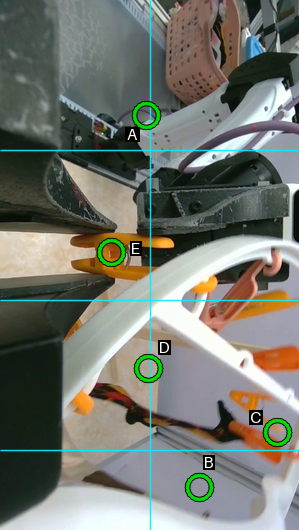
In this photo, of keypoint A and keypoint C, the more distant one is keypoint A.
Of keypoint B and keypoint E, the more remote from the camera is keypoint B.
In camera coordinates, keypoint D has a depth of 78.6 centimetres.
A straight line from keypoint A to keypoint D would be 73.6 centimetres long.
